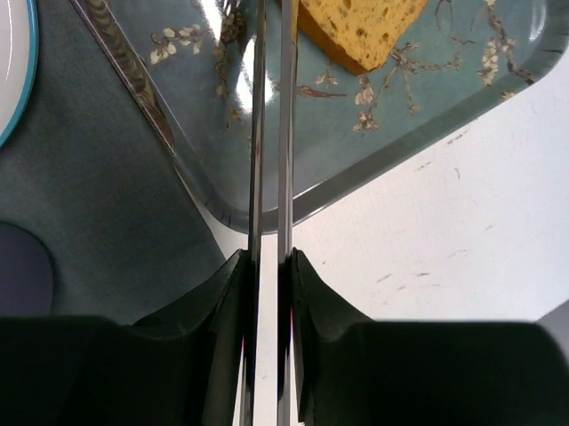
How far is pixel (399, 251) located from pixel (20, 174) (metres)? 0.279 m
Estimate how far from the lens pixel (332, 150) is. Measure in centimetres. 24.7 cm
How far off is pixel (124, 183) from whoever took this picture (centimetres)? 20.6 cm
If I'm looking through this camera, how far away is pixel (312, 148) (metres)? 0.242 m
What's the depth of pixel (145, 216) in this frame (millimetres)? 217 mm
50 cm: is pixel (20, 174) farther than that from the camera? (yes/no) no
